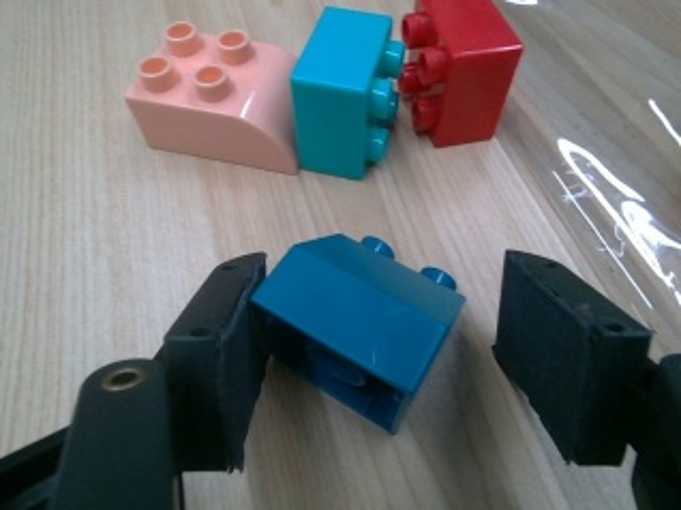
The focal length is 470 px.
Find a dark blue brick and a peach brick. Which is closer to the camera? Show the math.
Dark blue brick: pixel (358, 322), depth ≈ 7.3 cm
Peach brick: pixel (206, 97), depth ≈ 12.2 cm
Compare the depths: 7.3 < 12.2
Closer: dark blue brick
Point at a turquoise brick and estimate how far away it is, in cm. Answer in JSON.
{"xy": [343, 93], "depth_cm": 10.8}
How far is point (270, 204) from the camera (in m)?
0.130
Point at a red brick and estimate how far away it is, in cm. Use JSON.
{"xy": [465, 69], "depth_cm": 11.7}
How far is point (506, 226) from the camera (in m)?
0.125
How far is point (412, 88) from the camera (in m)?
0.133
